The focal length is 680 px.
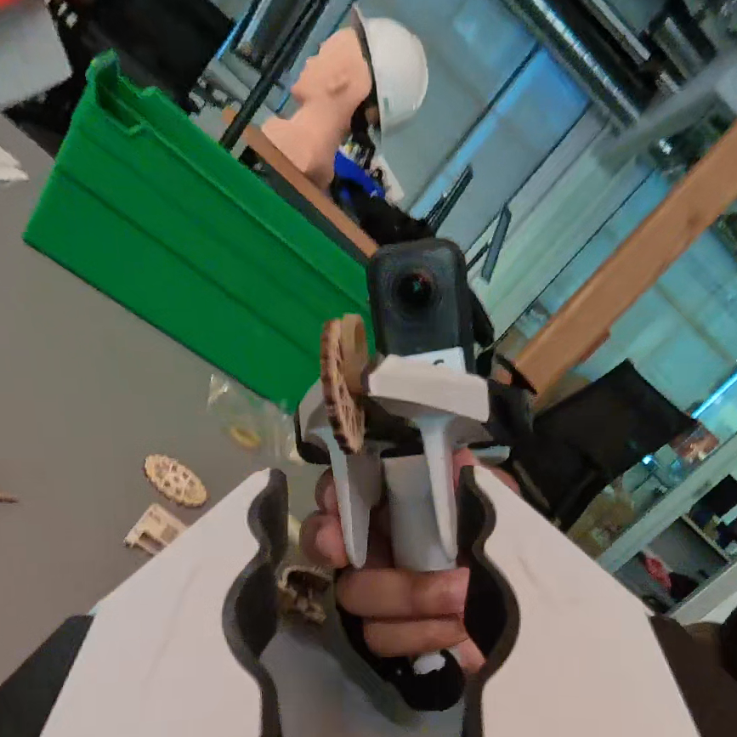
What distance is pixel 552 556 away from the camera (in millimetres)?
100

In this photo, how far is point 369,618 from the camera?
0.26 m

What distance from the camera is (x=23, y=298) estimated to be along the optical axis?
15.41 inches

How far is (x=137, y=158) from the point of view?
17.56 inches

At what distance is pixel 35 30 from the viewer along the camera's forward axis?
3.02 meters

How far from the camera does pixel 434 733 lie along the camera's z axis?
297 mm
